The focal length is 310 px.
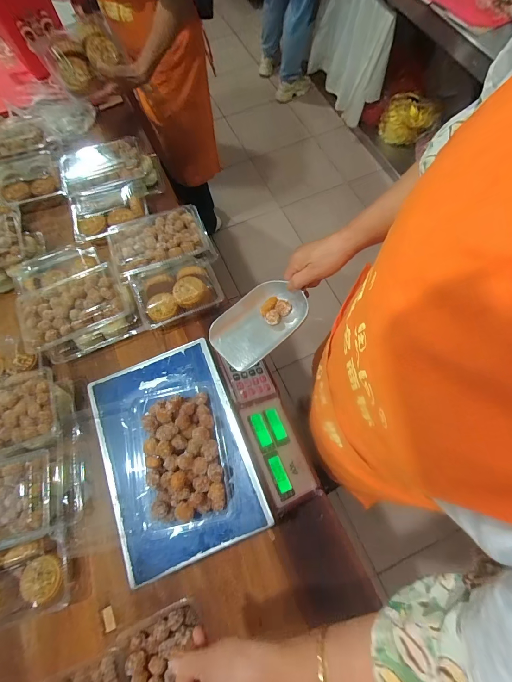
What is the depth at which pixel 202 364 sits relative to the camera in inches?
21.86

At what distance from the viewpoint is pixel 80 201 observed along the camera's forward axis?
29.21 inches

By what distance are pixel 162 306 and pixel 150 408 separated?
0.236 meters

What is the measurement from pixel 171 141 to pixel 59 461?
0.997m

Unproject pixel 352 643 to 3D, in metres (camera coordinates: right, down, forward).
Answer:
(0.093, 0.292, 0.297)

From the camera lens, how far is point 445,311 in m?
0.159

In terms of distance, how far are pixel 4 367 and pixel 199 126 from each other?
92.7cm

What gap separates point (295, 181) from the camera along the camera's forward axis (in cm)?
164.5

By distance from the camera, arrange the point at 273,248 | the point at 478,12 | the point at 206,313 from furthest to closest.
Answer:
1. the point at 273,248
2. the point at 478,12
3. the point at 206,313

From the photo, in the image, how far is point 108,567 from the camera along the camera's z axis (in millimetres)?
533

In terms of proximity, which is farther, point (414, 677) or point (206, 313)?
point (206, 313)

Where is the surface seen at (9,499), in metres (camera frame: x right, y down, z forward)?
(-0.393, 0.252, 0.491)

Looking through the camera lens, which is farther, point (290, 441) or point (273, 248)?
point (273, 248)

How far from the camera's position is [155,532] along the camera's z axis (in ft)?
1.498

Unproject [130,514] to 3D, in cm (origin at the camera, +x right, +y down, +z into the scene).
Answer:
(-19.3, 26.7, 47.5)

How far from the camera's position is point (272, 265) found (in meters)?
1.610

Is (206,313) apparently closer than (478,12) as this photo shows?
Yes

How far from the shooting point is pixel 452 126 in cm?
34.8

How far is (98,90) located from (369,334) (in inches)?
35.03

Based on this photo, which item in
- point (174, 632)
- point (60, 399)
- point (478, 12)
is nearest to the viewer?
point (174, 632)

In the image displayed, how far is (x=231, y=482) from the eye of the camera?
19.29 inches

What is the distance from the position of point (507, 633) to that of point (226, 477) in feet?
1.235

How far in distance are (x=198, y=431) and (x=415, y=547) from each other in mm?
976
